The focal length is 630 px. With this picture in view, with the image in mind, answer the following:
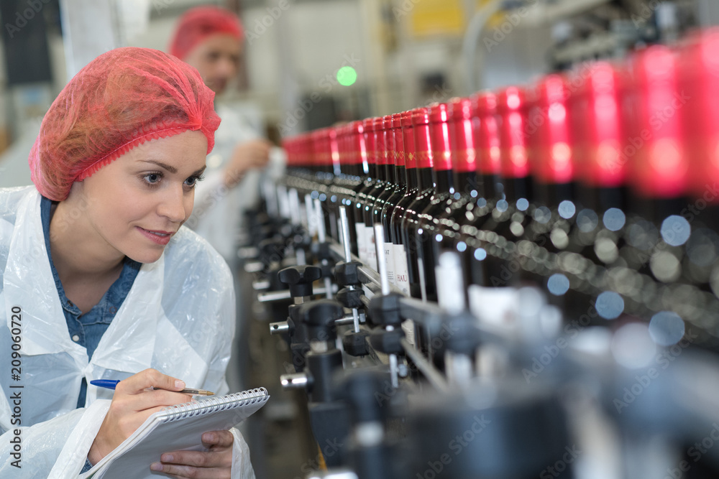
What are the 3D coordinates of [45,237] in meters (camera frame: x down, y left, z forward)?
(0.00, 0.61, 1.22)

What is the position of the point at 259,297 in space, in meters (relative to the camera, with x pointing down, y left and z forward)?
(0.12, 0.21, 1.34)

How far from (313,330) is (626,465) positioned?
1.17 feet

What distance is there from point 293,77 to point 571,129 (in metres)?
4.19

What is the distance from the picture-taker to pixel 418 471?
1.98ft

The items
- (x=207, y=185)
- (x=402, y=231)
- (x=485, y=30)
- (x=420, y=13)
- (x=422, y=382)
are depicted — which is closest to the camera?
(x=422, y=382)

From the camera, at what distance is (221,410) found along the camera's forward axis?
0.91m

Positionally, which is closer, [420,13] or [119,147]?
[119,147]

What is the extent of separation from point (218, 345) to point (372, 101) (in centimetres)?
381

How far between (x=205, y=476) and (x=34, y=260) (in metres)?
0.52

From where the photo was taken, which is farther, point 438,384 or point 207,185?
point 207,185

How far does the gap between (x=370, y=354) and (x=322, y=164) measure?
1.04 metres

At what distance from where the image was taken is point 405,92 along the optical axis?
189 inches

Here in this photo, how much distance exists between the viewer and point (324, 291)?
130 cm

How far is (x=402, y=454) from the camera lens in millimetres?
607

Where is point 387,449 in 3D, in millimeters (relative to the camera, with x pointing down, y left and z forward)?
(197, -27, 590)

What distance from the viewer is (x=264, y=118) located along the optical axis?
464 cm

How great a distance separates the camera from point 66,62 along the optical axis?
2.07 m

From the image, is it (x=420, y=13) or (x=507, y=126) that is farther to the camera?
(x=420, y=13)

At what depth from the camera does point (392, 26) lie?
4.80m

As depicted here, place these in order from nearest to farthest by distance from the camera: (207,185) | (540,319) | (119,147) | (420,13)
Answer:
1. (540,319)
2. (119,147)
3. (207,185)
4. (420,13)

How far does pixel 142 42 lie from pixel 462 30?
9.22 ft

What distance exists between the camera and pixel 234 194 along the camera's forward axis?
2744 millimetres
